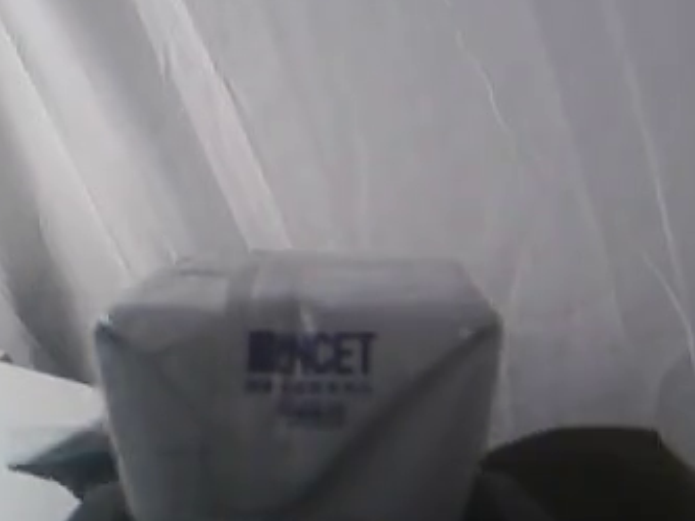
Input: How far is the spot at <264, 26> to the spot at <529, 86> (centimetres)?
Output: 20.1 centimetres
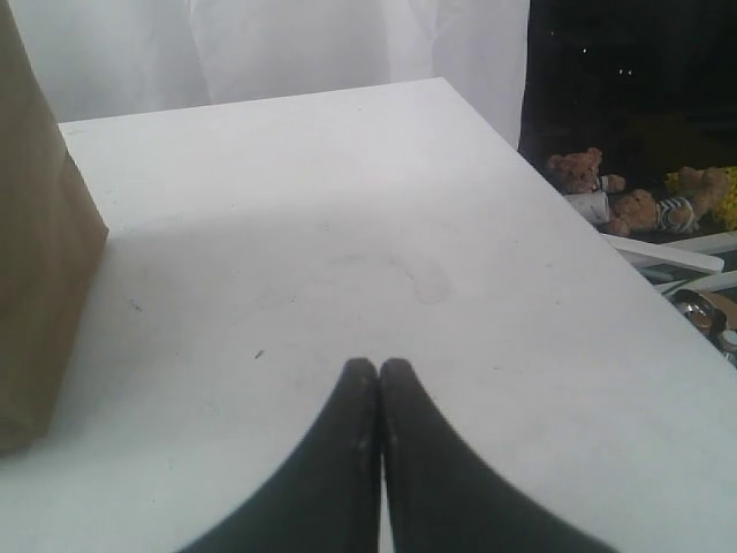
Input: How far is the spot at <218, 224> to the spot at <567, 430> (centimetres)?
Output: 30.9 centimetres
